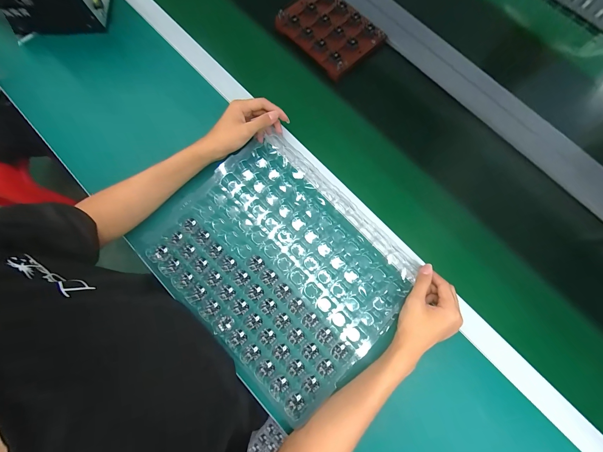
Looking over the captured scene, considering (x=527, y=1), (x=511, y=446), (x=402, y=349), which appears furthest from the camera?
(x=527, y=1)

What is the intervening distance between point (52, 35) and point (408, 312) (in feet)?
2.658

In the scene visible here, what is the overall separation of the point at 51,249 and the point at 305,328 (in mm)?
335

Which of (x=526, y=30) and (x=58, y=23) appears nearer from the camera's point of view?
(x=58, y=23)

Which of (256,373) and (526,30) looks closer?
(256,373)

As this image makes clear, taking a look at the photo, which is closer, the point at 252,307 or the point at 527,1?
the point at 252,307

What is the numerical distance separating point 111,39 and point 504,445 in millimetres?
1217

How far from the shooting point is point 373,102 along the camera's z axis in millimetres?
677

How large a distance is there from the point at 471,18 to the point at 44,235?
125.1cm

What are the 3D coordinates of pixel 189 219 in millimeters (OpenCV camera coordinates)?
(-184, -10, 421)

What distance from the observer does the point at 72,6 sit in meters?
0.449

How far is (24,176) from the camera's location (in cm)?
74.7

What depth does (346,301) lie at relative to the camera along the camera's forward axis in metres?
0.410

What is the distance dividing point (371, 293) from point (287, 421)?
0.220m

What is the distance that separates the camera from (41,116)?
25.51 inches

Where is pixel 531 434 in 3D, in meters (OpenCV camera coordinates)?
(0.506, 0.458, 0.563)

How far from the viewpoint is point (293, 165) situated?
0.447 metres

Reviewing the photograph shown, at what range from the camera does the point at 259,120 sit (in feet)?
1.365

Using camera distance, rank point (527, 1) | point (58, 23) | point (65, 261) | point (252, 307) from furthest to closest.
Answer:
point (527, 1)
point (58, 23)
point (252, 307)
point (65, 261)

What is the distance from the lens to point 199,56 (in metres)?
0.515

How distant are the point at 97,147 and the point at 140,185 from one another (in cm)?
48.9

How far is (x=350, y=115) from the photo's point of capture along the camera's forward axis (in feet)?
2.380

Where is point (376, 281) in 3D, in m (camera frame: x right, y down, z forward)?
(0.125, 0.091, 0.425)
